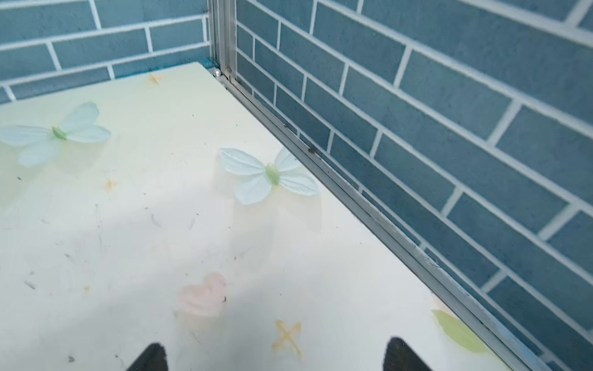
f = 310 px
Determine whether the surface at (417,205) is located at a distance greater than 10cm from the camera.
yes
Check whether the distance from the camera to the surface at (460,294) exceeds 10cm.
yes
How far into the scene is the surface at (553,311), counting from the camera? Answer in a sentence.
That's 27.1cm.
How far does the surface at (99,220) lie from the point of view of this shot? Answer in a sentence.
I'd estimate 25.9cm.
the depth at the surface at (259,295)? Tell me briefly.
Looks like 23.8cm.
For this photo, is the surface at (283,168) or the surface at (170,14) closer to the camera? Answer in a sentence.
The surface at (283,168) is closer.
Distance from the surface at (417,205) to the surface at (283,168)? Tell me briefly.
Best guess: 14.6cm.
